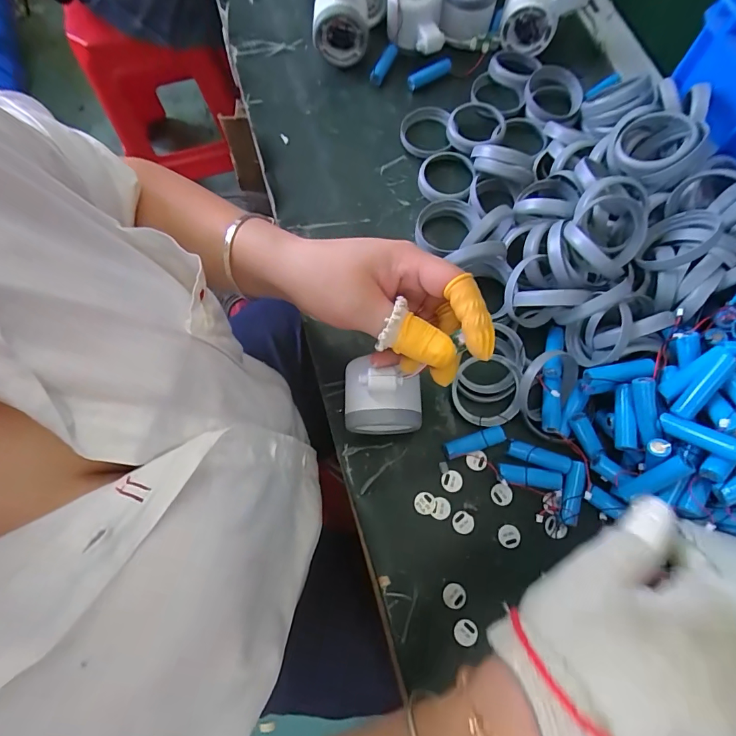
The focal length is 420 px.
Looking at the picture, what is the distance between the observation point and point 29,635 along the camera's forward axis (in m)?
0.135

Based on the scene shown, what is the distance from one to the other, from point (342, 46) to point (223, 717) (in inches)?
22.10

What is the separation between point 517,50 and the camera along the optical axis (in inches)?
17.58

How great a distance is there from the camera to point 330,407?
352mm

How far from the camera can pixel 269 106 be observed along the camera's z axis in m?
0.438

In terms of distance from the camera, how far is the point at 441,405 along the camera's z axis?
35.2 cm

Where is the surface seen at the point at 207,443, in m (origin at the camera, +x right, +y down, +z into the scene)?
(-0.081, 0.038, 0.211)

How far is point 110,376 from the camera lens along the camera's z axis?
18.4 centimetres

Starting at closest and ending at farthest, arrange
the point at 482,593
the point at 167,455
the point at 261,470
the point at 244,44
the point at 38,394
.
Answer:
the point at 38,394, the point at 167,455, the point at 261,470, the point at 482,593, the point at 244,44

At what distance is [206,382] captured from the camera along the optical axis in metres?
0.223

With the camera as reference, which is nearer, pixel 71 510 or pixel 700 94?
pixel 71 510

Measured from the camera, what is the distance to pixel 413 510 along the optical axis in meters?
0.328

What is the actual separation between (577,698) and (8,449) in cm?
25.1

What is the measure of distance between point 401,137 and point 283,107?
5.22 inches

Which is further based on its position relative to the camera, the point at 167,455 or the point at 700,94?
the point at 700,94

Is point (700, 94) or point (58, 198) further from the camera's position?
point (700, 94)

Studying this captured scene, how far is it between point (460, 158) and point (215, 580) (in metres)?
0.408

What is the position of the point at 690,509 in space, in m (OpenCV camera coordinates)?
(0.217, 0.095, 0.282)

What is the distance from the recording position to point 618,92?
38.3cm

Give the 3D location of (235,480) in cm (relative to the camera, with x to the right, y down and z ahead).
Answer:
(-7.2, 6.1, 22.8)

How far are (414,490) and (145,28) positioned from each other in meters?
1.004

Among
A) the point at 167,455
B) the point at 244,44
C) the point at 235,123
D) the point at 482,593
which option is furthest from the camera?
the point at 235,123

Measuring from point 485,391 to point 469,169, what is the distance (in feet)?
0.731
